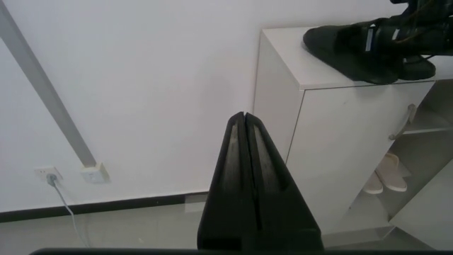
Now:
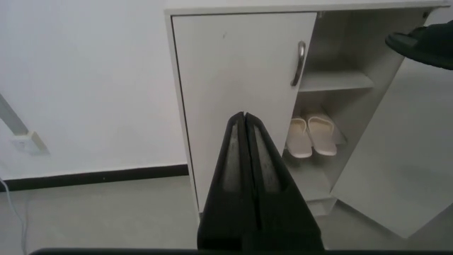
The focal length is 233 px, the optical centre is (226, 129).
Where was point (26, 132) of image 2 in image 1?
[94, 164]
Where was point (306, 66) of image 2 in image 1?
hidden
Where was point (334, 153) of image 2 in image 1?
[405, 189]
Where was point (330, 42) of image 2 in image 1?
hidden
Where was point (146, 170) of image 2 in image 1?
[200, 194]
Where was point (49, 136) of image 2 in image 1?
[114, 167]
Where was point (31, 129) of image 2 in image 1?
[99, 161]
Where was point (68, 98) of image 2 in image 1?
[139, 134]
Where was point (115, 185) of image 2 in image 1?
[169, 209]
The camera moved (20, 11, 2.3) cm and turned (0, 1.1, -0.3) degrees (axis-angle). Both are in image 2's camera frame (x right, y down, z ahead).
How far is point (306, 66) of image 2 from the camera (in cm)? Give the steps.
In image 1: hidden, so can't triangulate
Estimated depth ≈ 64.9 cm
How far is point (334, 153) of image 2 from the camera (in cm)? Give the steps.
In image 1: (405, 189)
Lens distortion: small
Without the rotation = (405, 189) rotated by (0, -1.1, 0.3) degrees = (398, 189)
Parallax in x = 398 - 334 = 64 px
Pixels from centre = 398 - 226 = 172 px
Depth = (focal length * move right - pixels from centre * move ahead) / parallax = (233 * 20 - 172 * 2.3) / 64 = (4660 - 395.6) / 64 = 4264.4 / 64 = 66.6 cm
